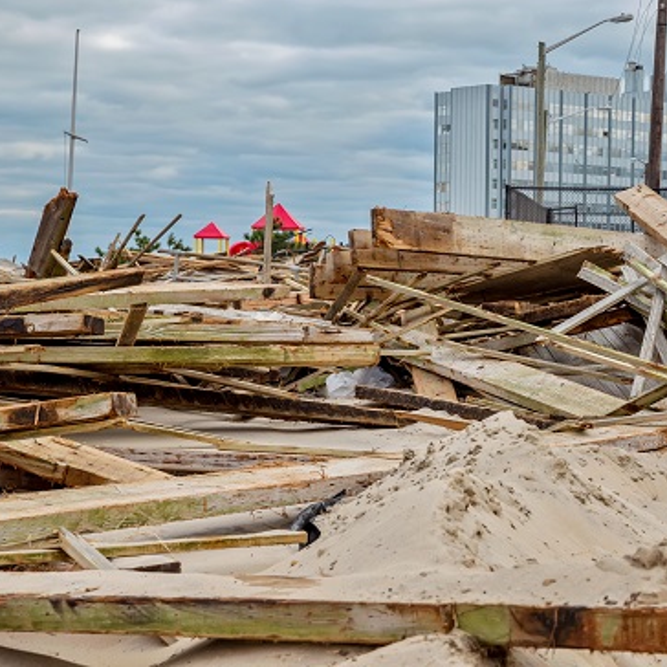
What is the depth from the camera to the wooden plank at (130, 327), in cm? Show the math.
Edges: (140, 302), (124, 346)
Physical size across the line of sight ≈ 25.6 cm
Size in pixels = √((140 − 124)² + (346 − 302)²) = 47 px
Focal length ≈ 1350 px
Depth = focal length × physical size ÷ size in pixels = 1350 × 25.6 ÷ 47 = 735.3 cm
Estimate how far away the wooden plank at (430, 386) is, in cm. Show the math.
Edges: (411, 378), (457, 396)
Physical size across the line of sight ≈ 30.9 cm
Size in pixels = √((457 − 411)² + (396 − 378)²) = 49 px
Depth = focal length × physical size ÷ size in pixels = 1350 × 30.9 ÷ 49 = 851.3 cm
